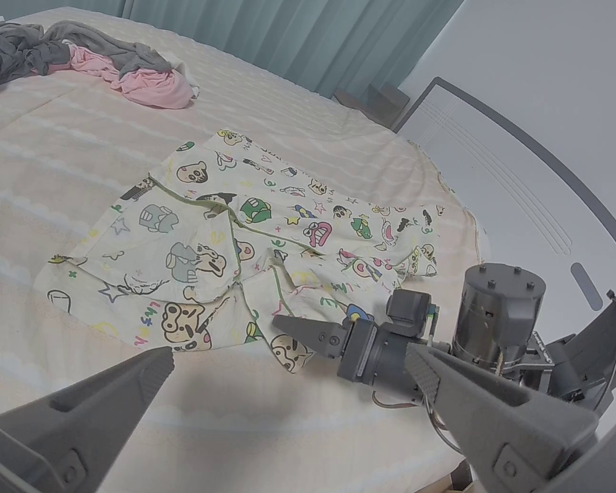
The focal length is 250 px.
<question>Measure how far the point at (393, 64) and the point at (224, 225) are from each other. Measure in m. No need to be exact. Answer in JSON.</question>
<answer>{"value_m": 1.72}</answer>
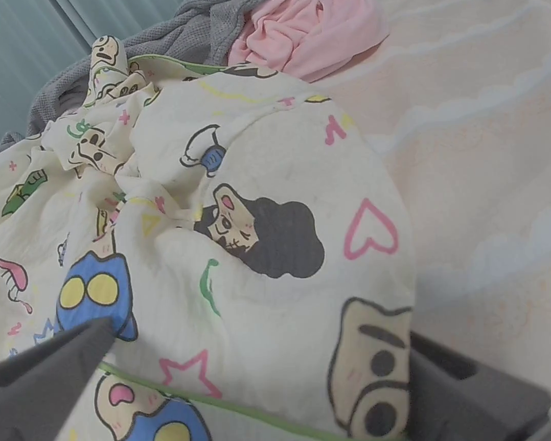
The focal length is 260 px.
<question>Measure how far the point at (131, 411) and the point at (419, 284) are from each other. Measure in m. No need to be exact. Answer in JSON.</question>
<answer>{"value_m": 0.11}</answer>
